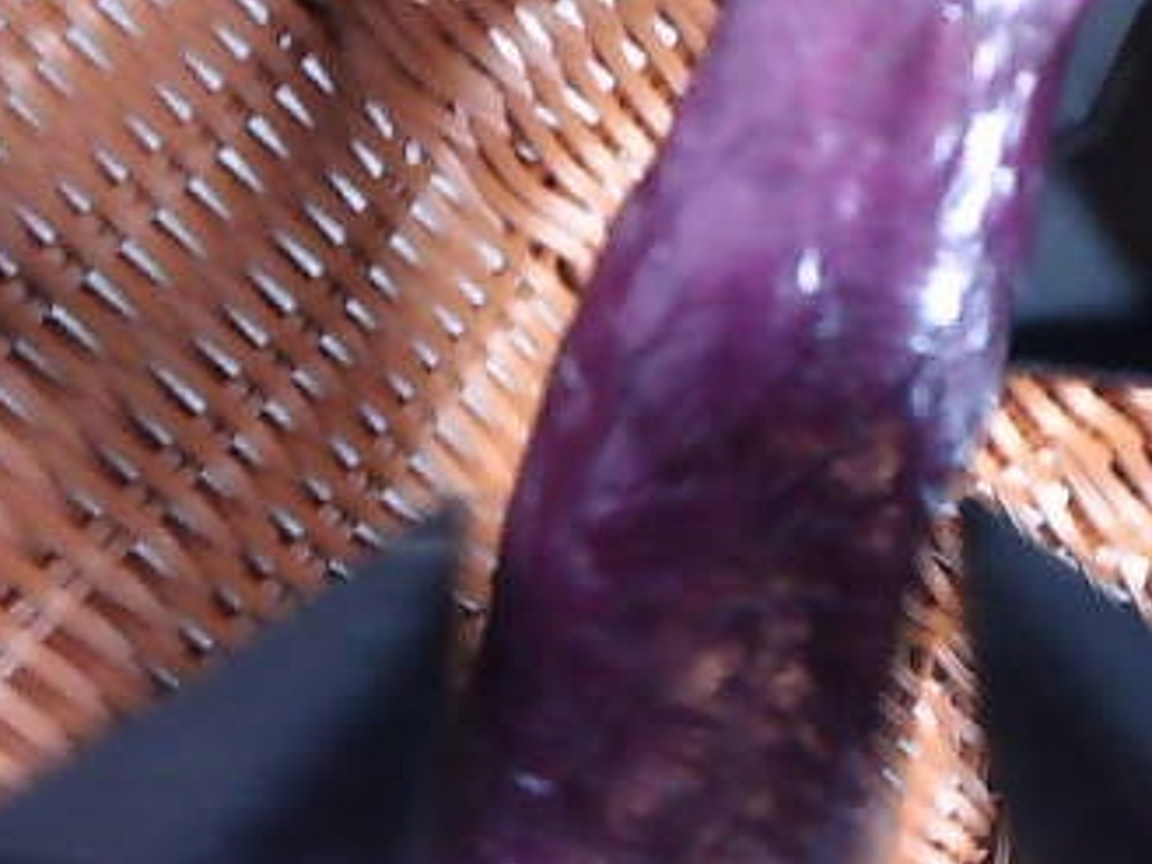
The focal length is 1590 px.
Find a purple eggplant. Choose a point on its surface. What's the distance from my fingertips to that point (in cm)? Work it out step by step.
Where the fingertips would meet: pixel (708, 543), depth: about 13.3 cm
Purple eggplant: pixel (779, 362), depth: about 10.3 cm
Forward = object depth - fingertip depth = 10.3 - 13.3 = -3.0 cm
Right of the fingertips: about 0.5 cm
Down from the fingertips: about -1.8 cm
Straight-line distance = sqrt(forward^2 + right^2 + down^2) = sqrt((-3.0)^2 + 0.5^2 + (-1.8)^2) = 3.5 cm
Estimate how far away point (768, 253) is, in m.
0.103
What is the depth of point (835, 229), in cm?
10.4
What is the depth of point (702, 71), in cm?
11.0
